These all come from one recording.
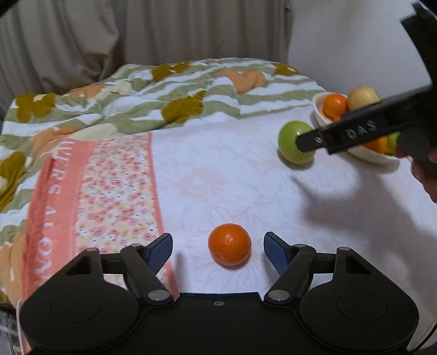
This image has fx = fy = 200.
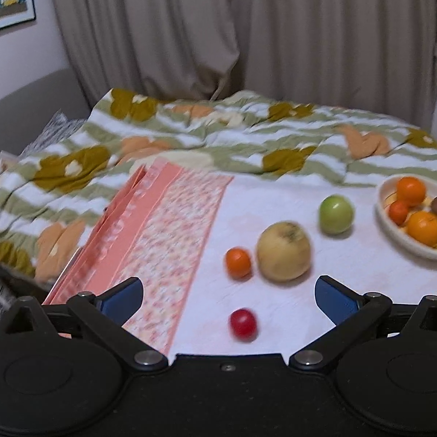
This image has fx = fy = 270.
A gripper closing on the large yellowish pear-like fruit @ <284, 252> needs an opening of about 6.6 centimeters.
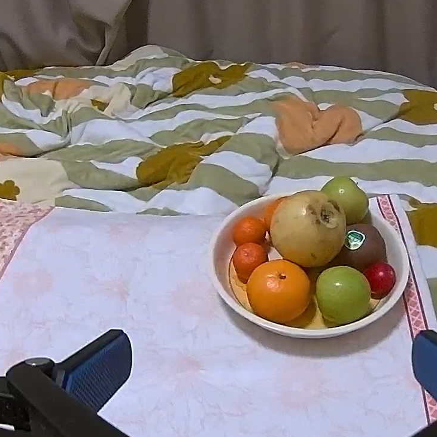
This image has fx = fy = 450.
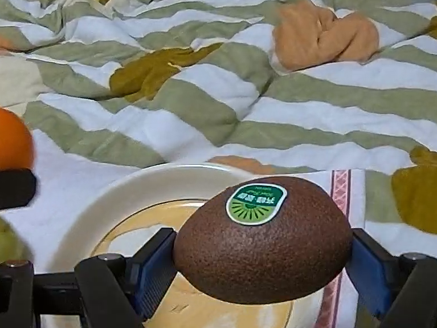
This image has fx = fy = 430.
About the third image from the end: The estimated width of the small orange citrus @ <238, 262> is 3.3 centimeters.
